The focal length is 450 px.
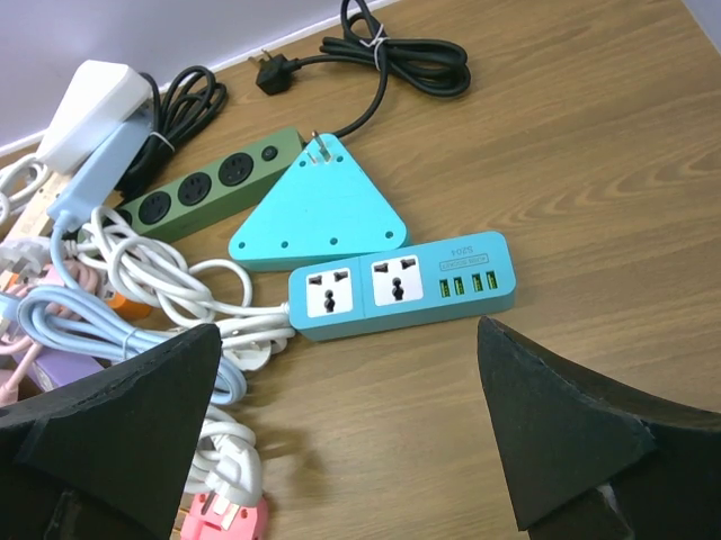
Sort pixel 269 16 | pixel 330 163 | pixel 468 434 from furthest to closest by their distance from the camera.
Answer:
1. pixel 269 16
2. pixel 330 163
3. pixel 468 434

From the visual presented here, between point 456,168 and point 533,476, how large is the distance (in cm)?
31.2

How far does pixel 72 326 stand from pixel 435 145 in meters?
0.332

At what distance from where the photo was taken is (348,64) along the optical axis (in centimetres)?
47.0

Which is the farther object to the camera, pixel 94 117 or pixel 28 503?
pixel 94 117

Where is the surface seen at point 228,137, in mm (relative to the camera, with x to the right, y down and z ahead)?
(-145, -147, 480)

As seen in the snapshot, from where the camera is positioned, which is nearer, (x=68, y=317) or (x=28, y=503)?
(x=28, y=503)

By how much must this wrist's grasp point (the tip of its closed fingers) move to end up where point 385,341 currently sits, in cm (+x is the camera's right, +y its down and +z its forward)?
(2.3, 3.2, 18.6)

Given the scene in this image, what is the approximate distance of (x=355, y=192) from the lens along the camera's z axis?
0.362 metres

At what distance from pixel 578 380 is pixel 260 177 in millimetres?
357

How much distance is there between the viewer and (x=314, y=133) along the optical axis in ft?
1.217

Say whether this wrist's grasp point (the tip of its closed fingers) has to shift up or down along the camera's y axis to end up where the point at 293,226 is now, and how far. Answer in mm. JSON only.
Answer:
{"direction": "up", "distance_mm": 58}

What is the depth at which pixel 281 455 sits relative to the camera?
0.323 m

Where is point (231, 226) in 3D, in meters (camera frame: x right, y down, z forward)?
(-0.125, -0.045, 0.426)

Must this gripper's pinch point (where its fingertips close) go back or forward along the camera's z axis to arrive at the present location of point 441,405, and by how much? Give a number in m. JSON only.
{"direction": "forward", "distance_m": 0.155}

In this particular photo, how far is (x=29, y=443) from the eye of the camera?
2.67 inches

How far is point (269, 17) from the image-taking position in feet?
1.632

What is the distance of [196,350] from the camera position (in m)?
0.132

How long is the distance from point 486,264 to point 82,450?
26.2 cm

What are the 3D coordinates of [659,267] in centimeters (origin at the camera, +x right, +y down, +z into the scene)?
(20.1, -0.4, 29.7)

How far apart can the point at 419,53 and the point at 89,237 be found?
1.117ft

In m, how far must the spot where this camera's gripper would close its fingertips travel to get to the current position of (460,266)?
0.175

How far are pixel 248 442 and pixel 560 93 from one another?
1.210 feet

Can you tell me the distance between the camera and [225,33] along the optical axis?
0.507m

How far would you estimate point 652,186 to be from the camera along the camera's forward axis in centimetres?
32.1

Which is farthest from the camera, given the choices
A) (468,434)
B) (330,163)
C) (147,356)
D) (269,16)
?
(269,16)

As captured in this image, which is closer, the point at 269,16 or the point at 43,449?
the point at 43,449
